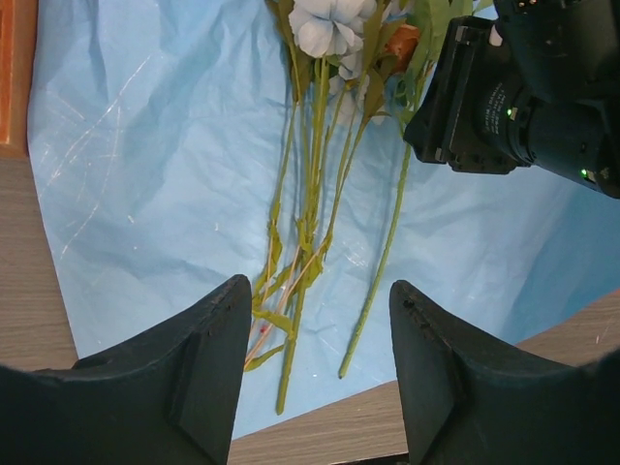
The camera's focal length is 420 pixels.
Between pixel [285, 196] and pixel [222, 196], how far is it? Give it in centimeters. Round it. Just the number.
5
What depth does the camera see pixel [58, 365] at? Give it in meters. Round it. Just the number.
0.32
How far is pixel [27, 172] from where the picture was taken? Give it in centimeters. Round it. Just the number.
31
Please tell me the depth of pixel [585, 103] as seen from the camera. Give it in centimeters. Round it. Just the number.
18
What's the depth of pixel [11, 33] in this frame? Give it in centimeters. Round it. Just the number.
28
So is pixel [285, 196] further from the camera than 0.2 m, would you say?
Yes
